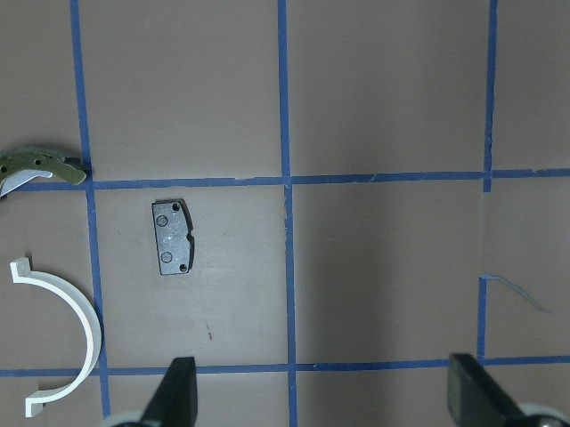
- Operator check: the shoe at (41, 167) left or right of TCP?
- I'm going with left.
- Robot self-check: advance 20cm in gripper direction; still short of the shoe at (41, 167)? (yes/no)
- Yes
